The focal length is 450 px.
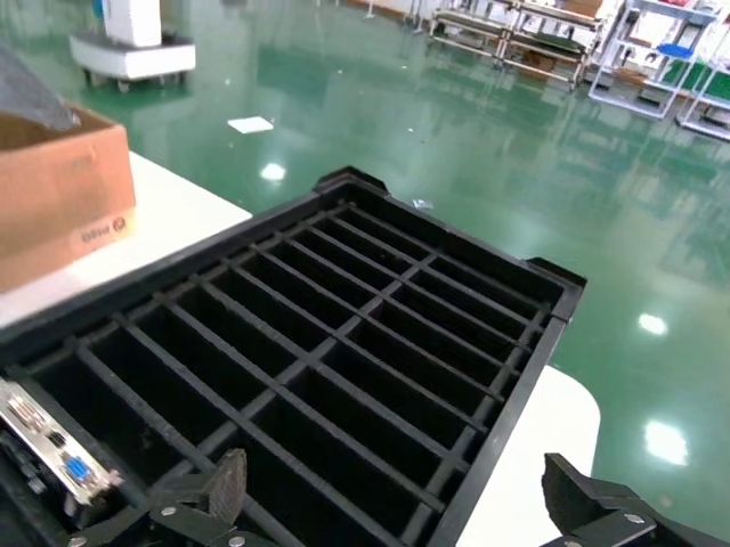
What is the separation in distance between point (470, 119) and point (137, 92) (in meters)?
2.622

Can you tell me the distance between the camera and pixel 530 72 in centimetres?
583.7

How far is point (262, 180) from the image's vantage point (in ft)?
7.732

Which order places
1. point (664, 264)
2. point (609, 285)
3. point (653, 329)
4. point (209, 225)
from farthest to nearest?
point (664, 264)
point (609, 285)
point (653, 329)
point (209, 225)

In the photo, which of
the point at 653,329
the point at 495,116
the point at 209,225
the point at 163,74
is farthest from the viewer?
the point at 495,116

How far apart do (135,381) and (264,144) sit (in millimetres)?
2510

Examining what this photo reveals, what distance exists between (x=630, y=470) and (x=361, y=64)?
4323 millimetres

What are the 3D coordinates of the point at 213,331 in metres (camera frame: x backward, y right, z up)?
(-0.426, -0.146, -0.052)

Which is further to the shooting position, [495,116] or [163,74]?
[495,116]

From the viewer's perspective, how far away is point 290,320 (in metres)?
0.422

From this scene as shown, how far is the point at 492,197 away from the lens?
2.759m

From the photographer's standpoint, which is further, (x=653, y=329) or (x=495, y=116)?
(x=495, y=116)

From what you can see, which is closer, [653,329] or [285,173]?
[653,329]

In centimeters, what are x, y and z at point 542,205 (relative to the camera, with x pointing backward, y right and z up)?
(-281.9, 110.6, 44.7)

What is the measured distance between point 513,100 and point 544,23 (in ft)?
5.007

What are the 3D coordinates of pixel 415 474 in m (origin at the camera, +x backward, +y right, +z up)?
(-0.342, 0.037, -0.153)

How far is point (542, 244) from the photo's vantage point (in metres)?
2.438

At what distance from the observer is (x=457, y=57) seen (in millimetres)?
5742

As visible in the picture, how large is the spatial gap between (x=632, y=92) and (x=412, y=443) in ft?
22.546

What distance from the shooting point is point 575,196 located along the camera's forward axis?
3046 millimetres

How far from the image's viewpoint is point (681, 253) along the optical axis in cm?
271.2

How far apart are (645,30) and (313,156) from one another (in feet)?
14.971

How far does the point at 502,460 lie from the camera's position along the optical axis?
472 millimetres
